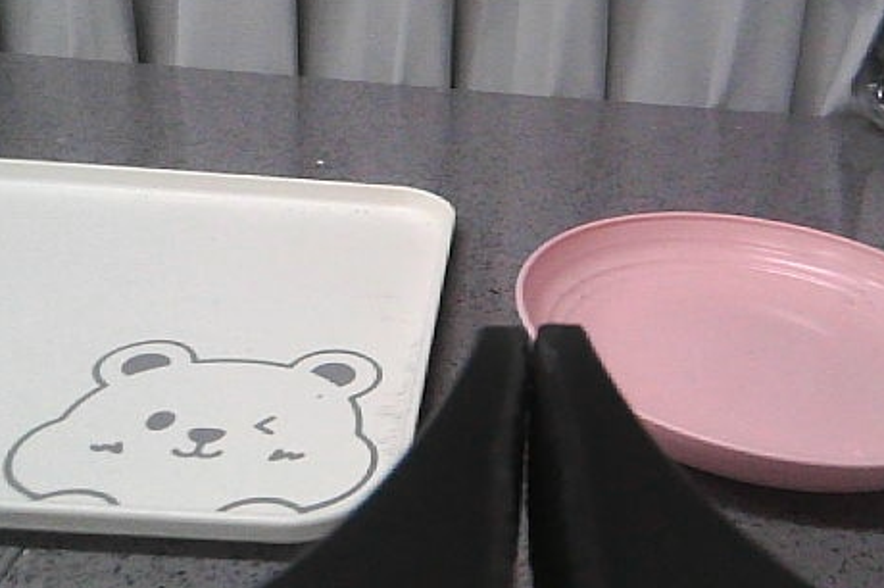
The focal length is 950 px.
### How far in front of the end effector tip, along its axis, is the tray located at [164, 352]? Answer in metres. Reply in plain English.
The approach depth from the fingertips to the tray located at [164, 352] is about 0.216 metres.

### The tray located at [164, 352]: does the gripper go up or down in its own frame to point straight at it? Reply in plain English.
In gripper coordinates, pointing straight at the tray located at [164, 352] requires the gripper to move down.

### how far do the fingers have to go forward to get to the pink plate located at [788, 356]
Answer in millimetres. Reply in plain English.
Ignoring sideways offset, the pink plate located at [788, 356] is ahead of the fingertips along the tool axis by 236 millimetres.

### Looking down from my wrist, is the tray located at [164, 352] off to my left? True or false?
true

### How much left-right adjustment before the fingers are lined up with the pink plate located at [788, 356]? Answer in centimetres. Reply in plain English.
Laterally, the pink plate located at [788, 356] lies away from the gripper tips by 10.8 centimetres right.

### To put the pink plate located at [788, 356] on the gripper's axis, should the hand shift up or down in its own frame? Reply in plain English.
To aim directly at the pink plate located at [788, 356], the end effector must shift, in its own frame, down.

